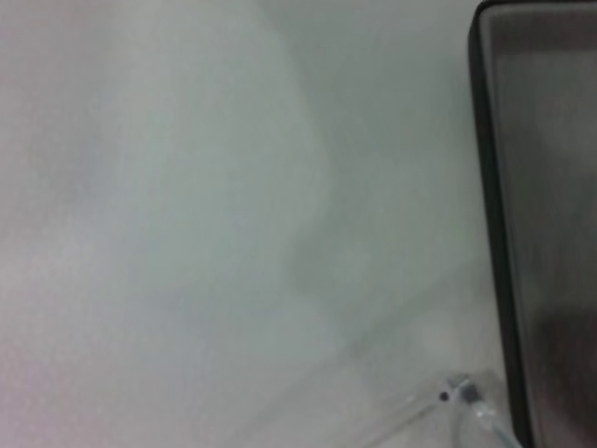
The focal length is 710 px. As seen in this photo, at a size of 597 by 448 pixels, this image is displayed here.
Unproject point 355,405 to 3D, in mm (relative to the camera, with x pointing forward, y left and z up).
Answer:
(210, -17, -54)

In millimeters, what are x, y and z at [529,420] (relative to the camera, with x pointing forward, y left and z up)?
(202, -67, -57)

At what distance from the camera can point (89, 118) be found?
0.780 ft

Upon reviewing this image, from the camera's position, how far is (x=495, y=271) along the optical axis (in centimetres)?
21.7

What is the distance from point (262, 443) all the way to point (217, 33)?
136 millimetres

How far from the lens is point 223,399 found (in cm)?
21.2

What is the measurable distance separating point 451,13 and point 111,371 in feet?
0.531

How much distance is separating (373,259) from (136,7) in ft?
0.395

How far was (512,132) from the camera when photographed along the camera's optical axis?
0.223 m

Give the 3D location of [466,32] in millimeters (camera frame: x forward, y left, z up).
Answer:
(241, -58, 66)

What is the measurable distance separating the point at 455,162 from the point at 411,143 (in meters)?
0.015

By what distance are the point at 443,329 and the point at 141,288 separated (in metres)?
0.093

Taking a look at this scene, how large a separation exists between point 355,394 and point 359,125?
0.283 feet

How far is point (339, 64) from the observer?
24.0cm

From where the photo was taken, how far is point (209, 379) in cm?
21.3

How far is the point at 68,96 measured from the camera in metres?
0.240

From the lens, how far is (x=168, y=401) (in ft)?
0.695

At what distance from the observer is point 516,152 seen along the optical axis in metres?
0.221
